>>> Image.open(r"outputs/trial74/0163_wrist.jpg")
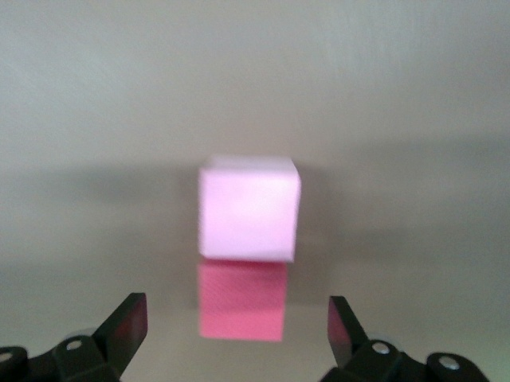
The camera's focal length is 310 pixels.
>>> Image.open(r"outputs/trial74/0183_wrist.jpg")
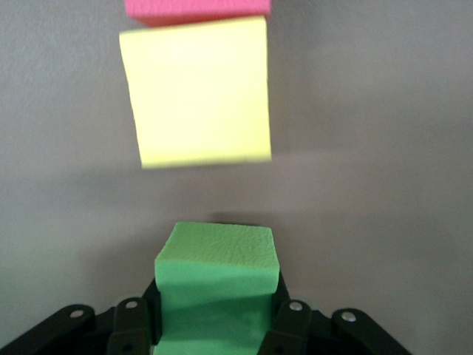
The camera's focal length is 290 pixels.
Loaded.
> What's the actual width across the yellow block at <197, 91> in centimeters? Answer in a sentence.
To grasp the yellow block at <197, 91>, the gripper must open about 6.7cm.
